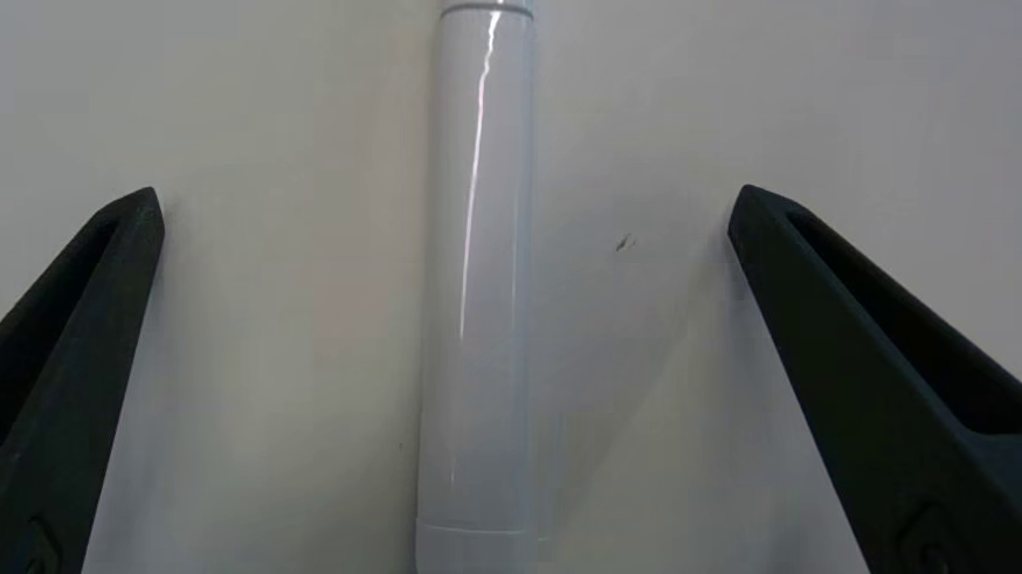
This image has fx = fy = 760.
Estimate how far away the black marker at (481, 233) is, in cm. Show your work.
True size ≈ 1.6 cm
Opposite edges: (428, 231), (529, 235)
Apparent size = sqrt((529 - 428)^2 + (235 - 231)^2) = 101 px
Depth = focal length * true size / apparent size = 760 * 1.6 / 101 = 12.0 cm
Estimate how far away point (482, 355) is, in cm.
11.6
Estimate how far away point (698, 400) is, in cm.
12.2
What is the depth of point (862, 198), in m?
0.13
